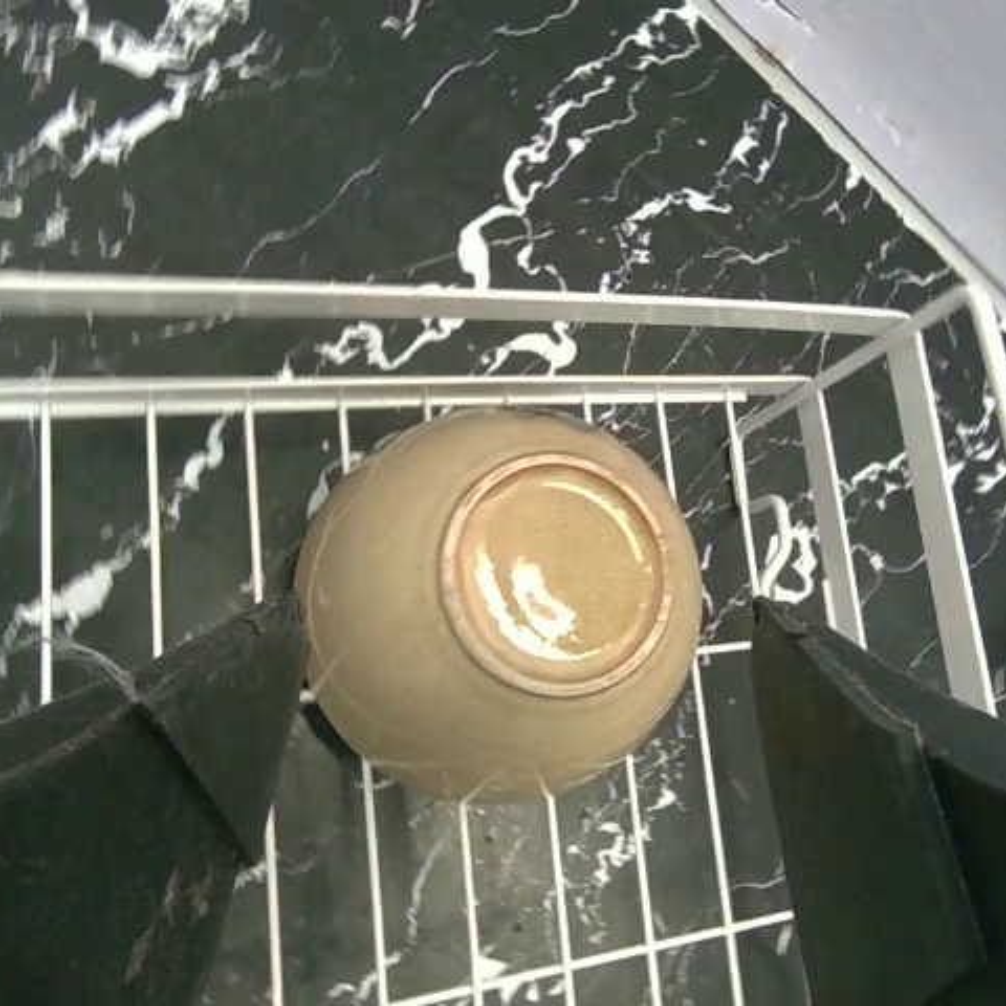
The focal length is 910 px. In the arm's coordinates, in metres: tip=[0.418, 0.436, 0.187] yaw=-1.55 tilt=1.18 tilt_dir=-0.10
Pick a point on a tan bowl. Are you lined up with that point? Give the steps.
Tan bowl: at (497, 564)
Spot straight below the gripper: (464, 658)
Gap right in the picture ~ 0.006 m
Gap up in the picture ~ 0.020 m
Picture right, in the arm's axes = (cos(yaw), sin(yaw)) = (cos(-1.55), sin(-1.55)) = (0.021, -1.000)
Picture up, in the arm's axes = (-sin(yaw), cos(yaw)) = (1.000, 0.021)
Move = gap right * picture right + gap up * picture up = 0.006 * (0.021, -1.000) + 0.020 * (1.000, 0.021) = (0.020, -0.006) m
New position = tip + move = (0.418, 0.436) + (0.020, -0.006) = (0.438, 0.430) m
Distance to move = sqrt(0.020**2 + (-0.006)**2) = 0.021 m
Lined up (within 0.02 m)? 0.021 >= 0.02, so no
